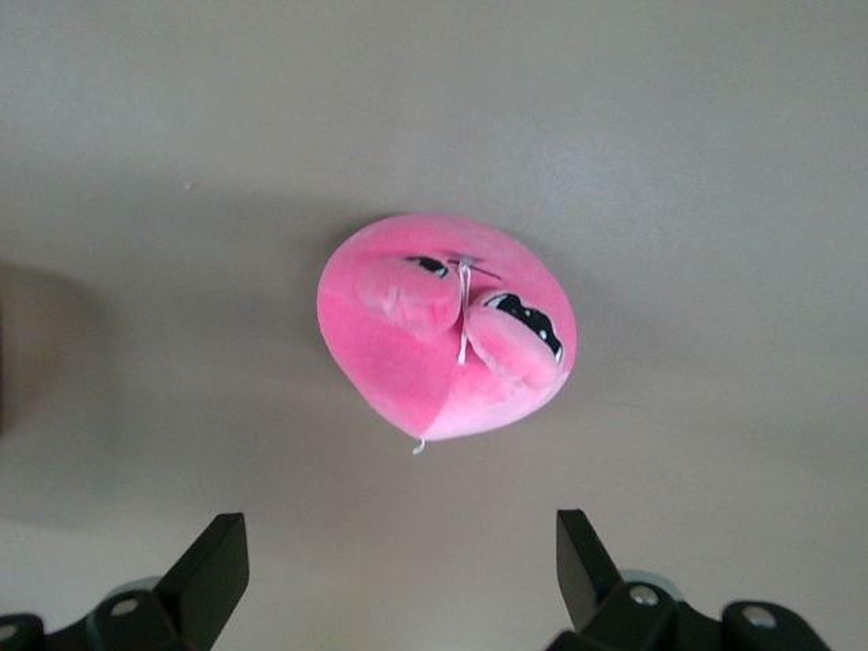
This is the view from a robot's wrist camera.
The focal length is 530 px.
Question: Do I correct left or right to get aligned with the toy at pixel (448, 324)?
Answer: right

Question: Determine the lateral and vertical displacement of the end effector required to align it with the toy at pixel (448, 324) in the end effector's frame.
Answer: right 0.7 inches, up 1.9 inches

